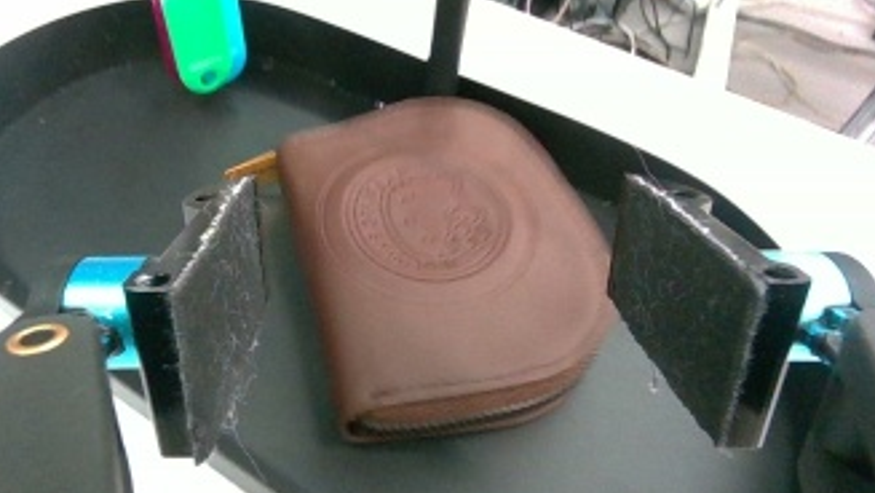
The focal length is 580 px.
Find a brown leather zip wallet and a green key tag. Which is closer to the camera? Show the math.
Brown leather zip wallet: pixel (448, 261), depth ≈ 15.9 cm
Green key tag: pixel (199, 30), depth ≈ 21.1 cm
Comparison: 15.9 < 21.1
Closer: brown leather zip wallet
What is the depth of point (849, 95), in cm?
136.0
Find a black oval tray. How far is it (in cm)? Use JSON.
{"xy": [28, 156], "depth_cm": 21.7}
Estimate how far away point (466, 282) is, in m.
0.155
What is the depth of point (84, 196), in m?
0.207
